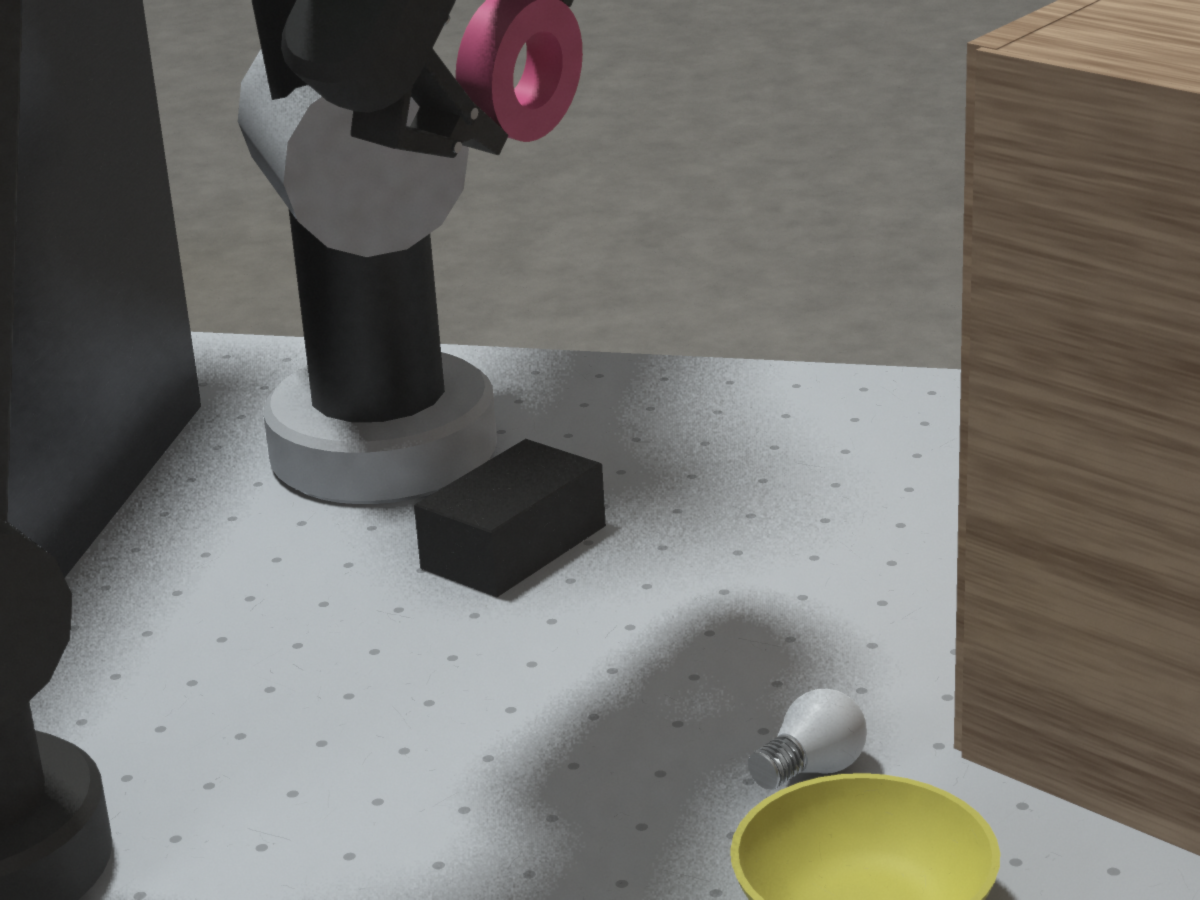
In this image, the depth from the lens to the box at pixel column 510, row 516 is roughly 108.4 cm.
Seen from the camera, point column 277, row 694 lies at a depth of 102.6 cm.
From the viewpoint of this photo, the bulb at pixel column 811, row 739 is 93.2 cm away.
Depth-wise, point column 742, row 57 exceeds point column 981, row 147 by 332.6 cm.
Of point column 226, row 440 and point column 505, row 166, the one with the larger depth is point column 505, row 166.
